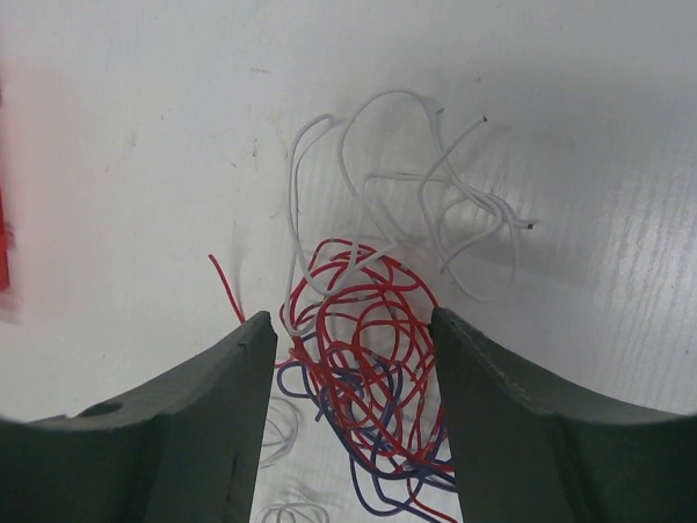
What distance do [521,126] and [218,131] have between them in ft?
0.445

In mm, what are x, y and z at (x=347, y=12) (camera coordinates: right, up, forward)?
(0, 101, 182)

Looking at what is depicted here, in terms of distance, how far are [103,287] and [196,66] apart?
0.444 ft

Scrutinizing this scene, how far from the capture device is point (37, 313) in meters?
0.291

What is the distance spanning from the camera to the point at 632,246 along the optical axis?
5.86 inches

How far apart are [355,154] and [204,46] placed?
94 millimetres

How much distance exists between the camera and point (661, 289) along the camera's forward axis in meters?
0.146

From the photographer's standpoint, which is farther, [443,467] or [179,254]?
[179,254]

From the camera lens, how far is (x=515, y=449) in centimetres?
7.3

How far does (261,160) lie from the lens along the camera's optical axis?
207 millimetres

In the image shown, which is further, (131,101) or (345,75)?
(131,101)

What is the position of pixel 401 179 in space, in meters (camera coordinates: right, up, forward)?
(0.021, 0.032, 0.178)

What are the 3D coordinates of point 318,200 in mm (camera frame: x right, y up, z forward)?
(-13, 27, 197)

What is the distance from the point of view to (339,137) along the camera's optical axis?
189 millimetres

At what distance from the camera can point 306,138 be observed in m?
0.196

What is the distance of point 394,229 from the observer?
183 millimetres

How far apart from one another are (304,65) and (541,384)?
0.162 metres

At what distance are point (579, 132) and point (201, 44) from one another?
171 mm

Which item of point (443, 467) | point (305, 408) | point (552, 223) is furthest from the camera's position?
point (305, 408)

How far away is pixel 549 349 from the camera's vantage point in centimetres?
16.3

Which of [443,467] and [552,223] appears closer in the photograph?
[552,223]

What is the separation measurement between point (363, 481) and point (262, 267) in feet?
0.355

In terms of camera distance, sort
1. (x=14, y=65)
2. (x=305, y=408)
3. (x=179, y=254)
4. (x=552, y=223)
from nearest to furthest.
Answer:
(x=552, y=223) → (x=305, y=408) → (x=179, y=254) → (x=14, y=65)
